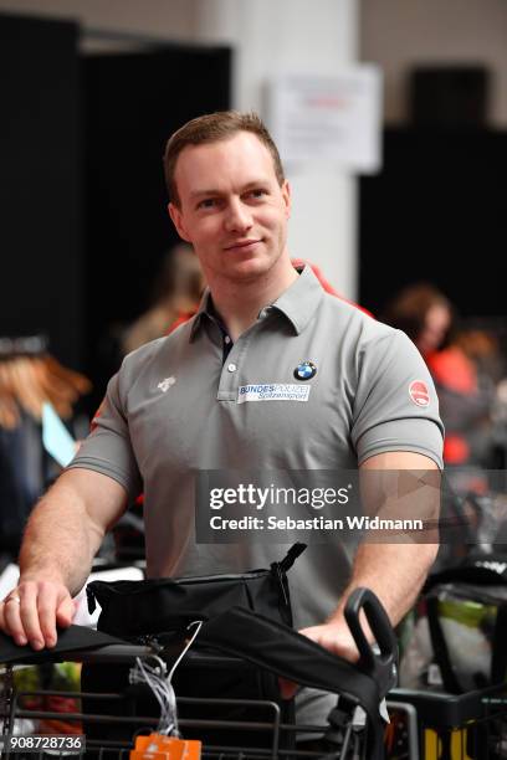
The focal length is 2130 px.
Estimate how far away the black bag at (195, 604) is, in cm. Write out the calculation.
Endpoints: (83, 702), (292, 702)
True size ≈ 27.9 cm
Apparent size = 292 - 83 = 209 px
Distance from the camera = focal length · true size / apparent size = 2130 · 27.9 / 209 = 284.3 cm
